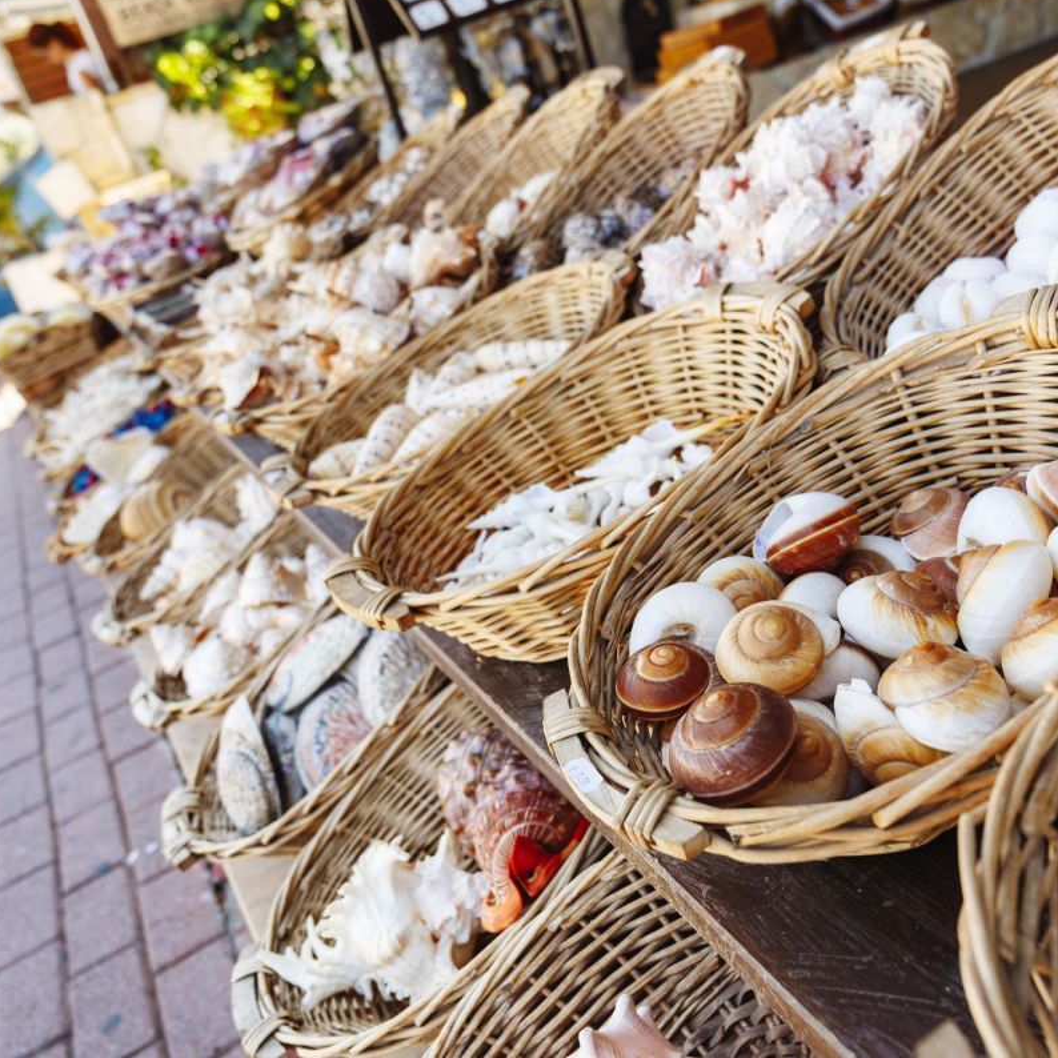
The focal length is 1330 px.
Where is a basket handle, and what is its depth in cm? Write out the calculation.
Position in the image: (602, 800)
Opposite edges: (542, 712), (694, 858)
Size in the image = sqrt((694 - 542)**2 + (858 - 712)**2) = 211 px
Actual size ~ 9.0 cm
Distance = focal length * actual size / size in the image = 1330 * 9.0 / 211 = 56.7 cm
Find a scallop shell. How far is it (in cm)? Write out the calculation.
Position in the image: (244, 770)
Opposite edges: (236, 700), (253, 832)
Size in the image = sqrt((253 - 236)**2 + (832 - 700)**2) = 133 px
Actual size ~ 11.7 cm
Distance = focal length * actual size / size in the image = 1330 * 11.7 / 133 = 117.0 cm
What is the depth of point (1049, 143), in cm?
107.6
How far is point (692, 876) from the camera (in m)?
0.628
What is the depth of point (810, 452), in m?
0.797
